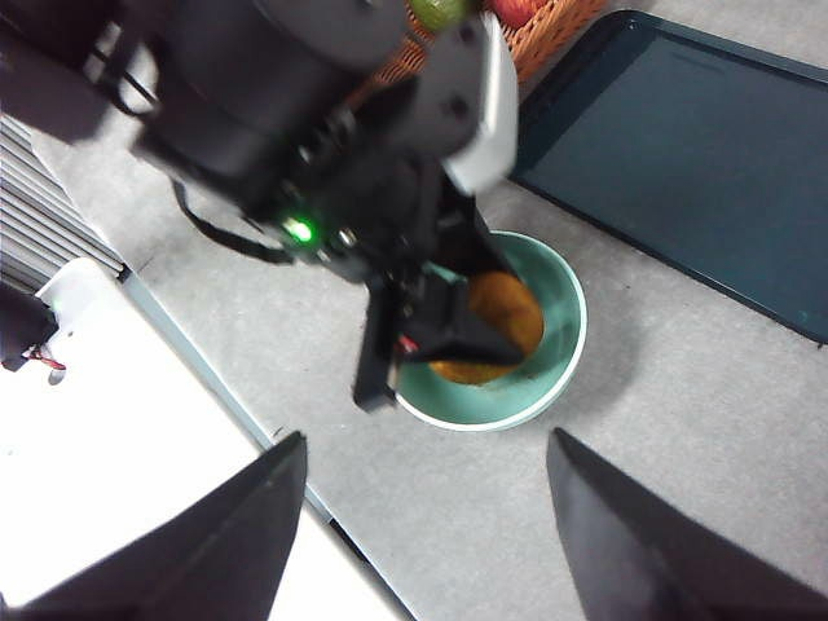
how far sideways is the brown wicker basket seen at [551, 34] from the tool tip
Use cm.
right 9.1
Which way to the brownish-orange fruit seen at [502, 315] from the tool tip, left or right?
right
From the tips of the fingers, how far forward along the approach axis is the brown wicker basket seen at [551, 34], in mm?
360
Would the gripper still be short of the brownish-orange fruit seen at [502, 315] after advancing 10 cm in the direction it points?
Yes
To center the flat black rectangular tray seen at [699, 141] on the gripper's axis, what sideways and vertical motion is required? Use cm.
right 18.0 and up 3.5
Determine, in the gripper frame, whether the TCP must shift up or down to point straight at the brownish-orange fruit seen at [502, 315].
down
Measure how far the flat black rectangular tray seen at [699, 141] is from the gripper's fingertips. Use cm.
34.7
